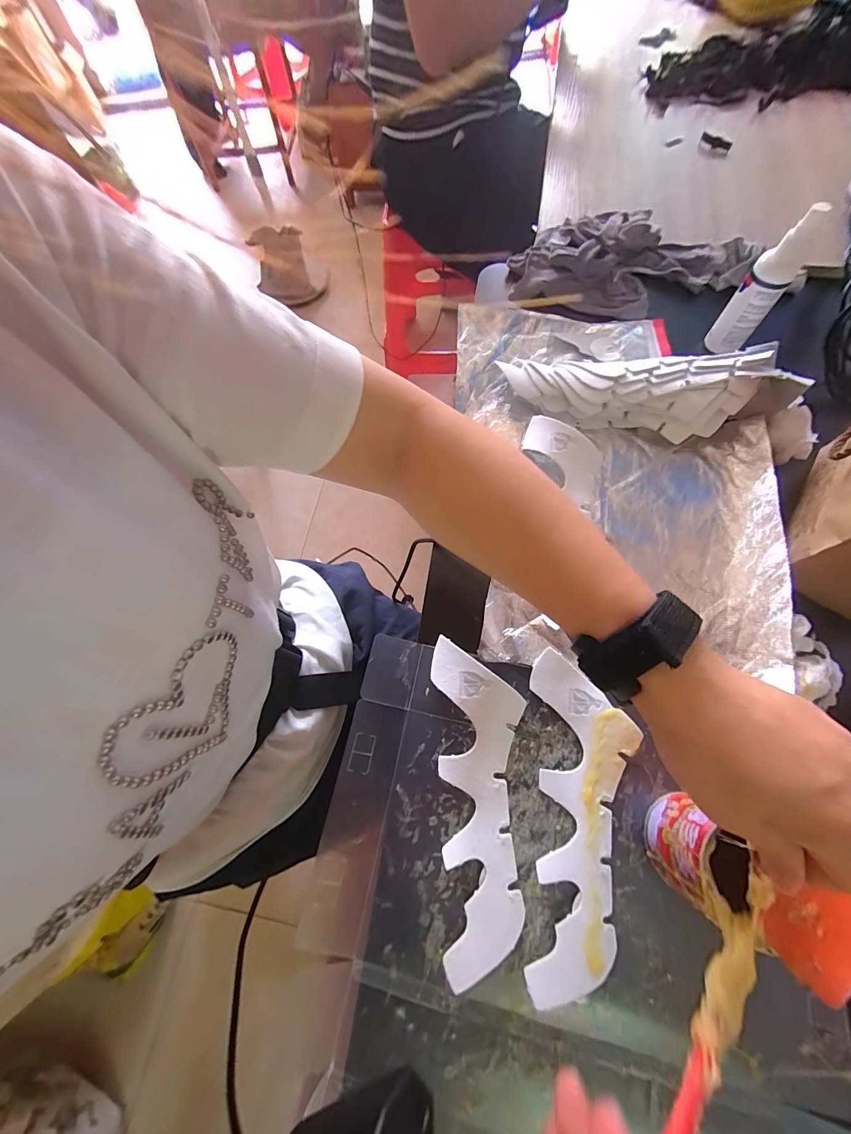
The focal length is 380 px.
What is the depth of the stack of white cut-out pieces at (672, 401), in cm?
39.3
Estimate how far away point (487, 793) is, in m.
0.274
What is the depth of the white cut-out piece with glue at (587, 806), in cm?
28.2
